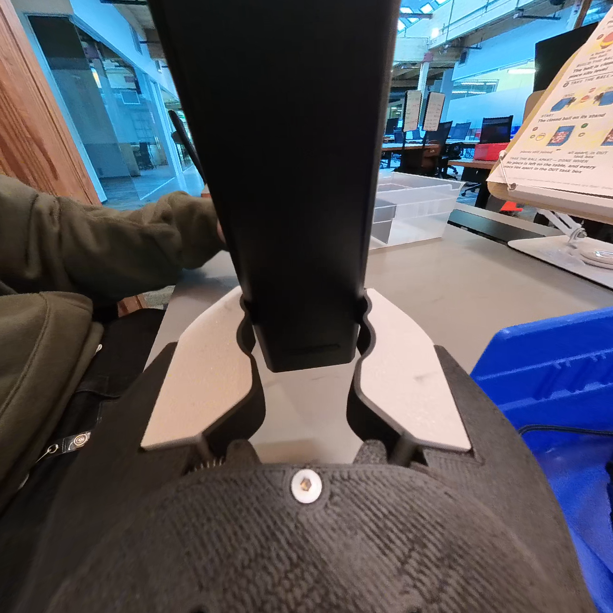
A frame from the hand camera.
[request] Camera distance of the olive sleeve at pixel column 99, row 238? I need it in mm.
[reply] About 319 millimetres from the camera.
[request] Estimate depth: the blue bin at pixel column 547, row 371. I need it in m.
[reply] It's about 0.134 metres away.
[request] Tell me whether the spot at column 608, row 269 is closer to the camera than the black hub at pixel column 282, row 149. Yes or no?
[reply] No.
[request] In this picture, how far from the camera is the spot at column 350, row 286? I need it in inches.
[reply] It's roughly 4.0 inches from the lens.
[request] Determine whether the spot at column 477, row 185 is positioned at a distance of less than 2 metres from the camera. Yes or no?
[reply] No.
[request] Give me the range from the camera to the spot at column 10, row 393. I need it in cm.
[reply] Close to 18.2 centimetres.
